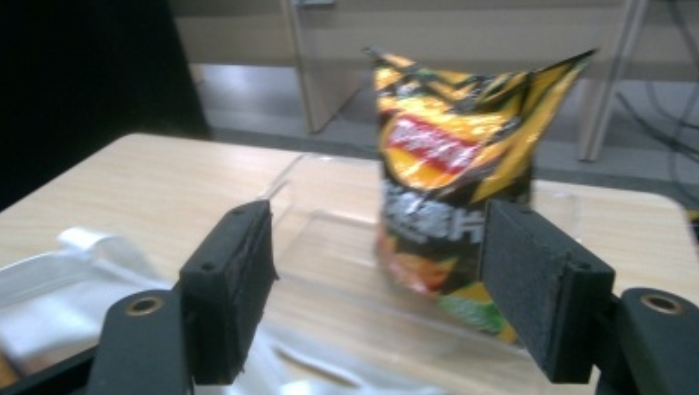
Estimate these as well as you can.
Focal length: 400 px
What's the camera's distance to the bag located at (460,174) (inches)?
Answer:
9.3 in.
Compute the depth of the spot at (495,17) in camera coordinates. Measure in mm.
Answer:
1320 mm.
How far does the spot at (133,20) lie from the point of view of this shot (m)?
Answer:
1.276 m.
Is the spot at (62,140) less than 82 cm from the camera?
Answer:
Nope.
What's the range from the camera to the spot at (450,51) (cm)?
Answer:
143.9 cm.
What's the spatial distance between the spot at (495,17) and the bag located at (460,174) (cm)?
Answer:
130.2 cm.
